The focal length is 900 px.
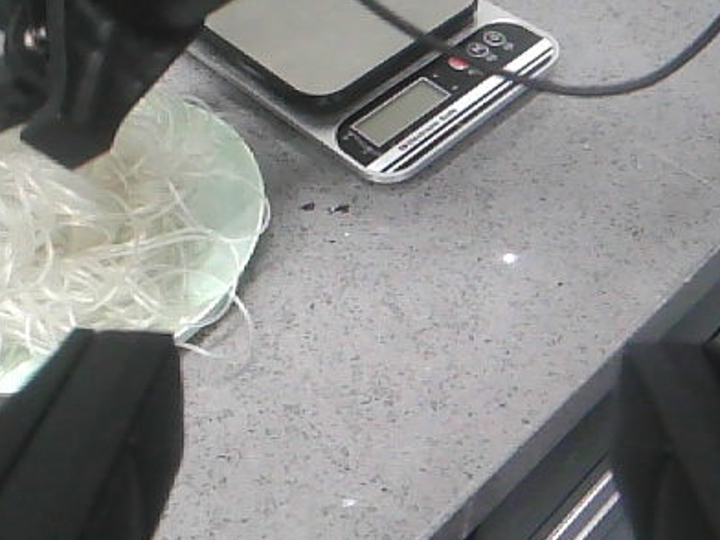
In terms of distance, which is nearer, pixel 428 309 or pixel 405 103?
pixel 428 309

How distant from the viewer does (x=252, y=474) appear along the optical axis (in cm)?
36.9

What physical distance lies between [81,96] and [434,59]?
0.754ft

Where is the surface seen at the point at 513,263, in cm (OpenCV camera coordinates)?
(7.2, -0.3, 42.3)

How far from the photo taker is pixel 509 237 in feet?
1.418

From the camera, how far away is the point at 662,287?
1.337 ft

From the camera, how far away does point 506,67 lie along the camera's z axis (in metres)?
0.479

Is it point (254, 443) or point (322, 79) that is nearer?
point (254, 443)

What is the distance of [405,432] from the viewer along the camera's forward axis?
14.74 inches

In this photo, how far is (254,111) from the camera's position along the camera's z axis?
499 millimetres

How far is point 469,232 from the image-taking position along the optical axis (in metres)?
0.437

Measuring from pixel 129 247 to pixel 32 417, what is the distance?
1.039 feet

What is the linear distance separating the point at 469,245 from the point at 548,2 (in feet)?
0.672

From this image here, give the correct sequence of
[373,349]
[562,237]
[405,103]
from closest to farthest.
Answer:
[373,349], [562,237], [405,103]

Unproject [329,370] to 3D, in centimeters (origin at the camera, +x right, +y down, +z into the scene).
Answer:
(-1.3, 4.3, 39.6)

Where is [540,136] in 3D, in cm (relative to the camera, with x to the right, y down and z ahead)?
(9.7, -7.1, 47.4)

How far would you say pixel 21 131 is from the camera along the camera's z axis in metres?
0.329

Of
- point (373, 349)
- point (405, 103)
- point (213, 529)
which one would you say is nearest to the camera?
point (213, 529)

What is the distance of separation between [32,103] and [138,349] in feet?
0.850

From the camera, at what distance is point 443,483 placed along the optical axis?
359 millimetres

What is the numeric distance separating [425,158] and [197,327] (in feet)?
0.451

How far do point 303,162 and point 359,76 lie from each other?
54 millimetres

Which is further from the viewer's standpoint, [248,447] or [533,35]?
[533,35]
